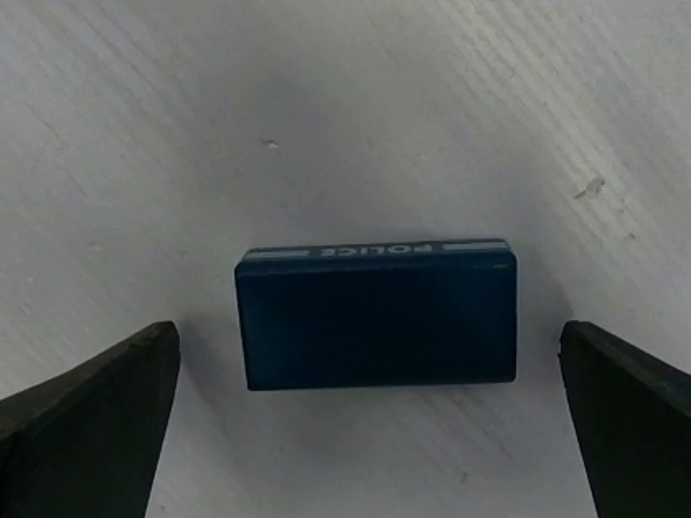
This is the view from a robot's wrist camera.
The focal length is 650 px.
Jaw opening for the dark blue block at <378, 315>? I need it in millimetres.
31 mm
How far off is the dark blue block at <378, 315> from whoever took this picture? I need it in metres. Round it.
0.14 m
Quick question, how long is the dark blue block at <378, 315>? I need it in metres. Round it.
0.06 m
